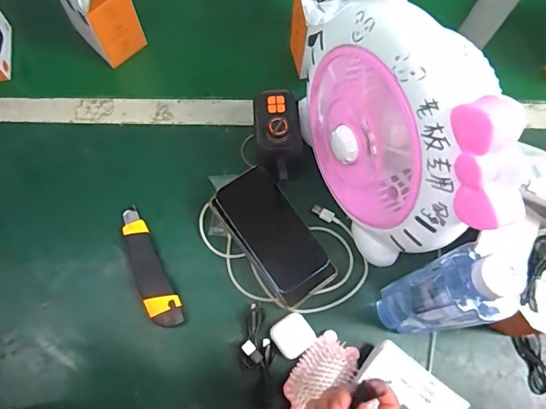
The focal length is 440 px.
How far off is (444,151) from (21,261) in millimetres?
492

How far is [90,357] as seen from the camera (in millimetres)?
520

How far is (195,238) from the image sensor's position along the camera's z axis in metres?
0.558

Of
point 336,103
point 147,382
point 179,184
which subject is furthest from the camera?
point 179,184

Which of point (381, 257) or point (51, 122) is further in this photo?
point (51, 122)

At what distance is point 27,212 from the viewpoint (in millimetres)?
549

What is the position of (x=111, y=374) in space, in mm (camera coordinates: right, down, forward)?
(-193, 202, 515)

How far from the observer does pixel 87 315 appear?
53.1 centimetres

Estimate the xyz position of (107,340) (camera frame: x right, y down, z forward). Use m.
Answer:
(-0.201, 0.165, 0.526)

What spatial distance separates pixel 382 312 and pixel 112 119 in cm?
44.2

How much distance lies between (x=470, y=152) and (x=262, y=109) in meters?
0.260

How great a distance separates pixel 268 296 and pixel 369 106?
0.250 m

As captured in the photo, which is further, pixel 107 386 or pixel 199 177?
pixel 199 177

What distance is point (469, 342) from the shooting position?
54.5 centimetres

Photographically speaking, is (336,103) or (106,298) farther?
(106,298)

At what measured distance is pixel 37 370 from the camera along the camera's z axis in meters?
0.509

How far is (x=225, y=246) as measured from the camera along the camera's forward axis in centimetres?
55.6

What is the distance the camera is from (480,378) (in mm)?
525

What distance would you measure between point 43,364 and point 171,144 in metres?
0.315

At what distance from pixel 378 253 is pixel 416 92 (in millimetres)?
211

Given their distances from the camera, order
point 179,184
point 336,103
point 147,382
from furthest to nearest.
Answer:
point 179,184, point 147,382, point 336,103

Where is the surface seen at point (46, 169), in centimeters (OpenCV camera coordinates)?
(-29.7, -4.6, 56.8)

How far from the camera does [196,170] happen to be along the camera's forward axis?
584mm
